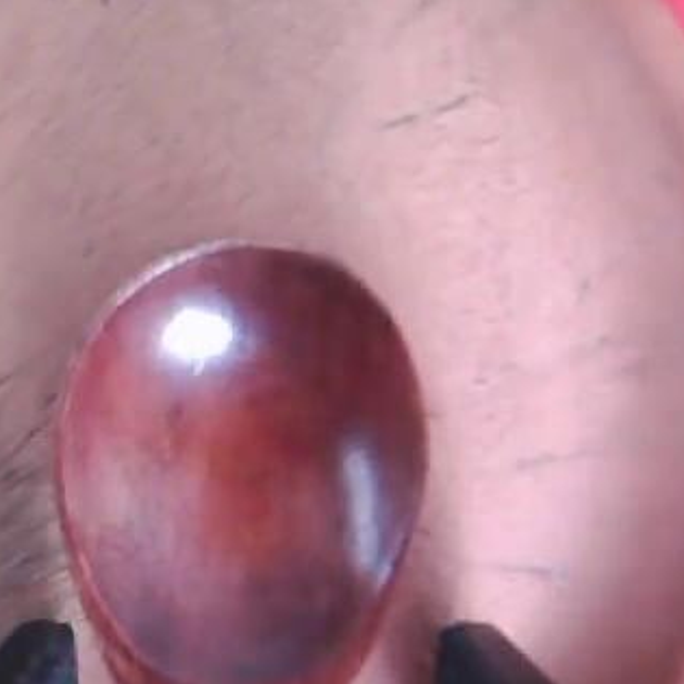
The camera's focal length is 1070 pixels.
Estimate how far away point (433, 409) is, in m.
0.126
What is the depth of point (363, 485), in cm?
11.2
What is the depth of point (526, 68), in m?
0.121
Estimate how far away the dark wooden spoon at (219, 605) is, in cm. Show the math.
Actual size ≈ 3.2 cm
Edges: (83, 605), (387, 605)
Apparent size = 387 − 83 = 304 px
Distance from the camera = focal length × actual size ÷ apparent size = 1070 × 3.2 ÷ 304 = 11.3 cm
